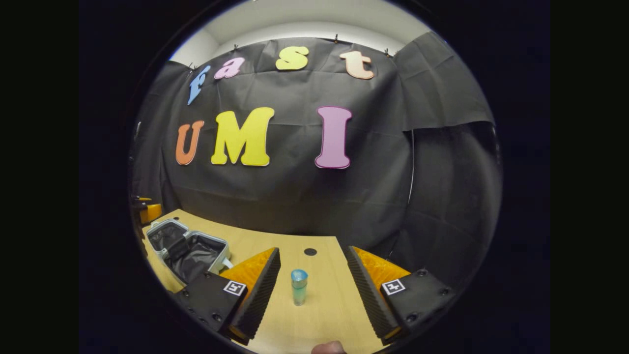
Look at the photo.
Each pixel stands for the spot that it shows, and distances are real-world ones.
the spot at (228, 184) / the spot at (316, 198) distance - 45.4 cm
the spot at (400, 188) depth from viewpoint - 80.1 cm
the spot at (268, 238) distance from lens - 75.1 cm
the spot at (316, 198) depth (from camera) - 77.1 cm
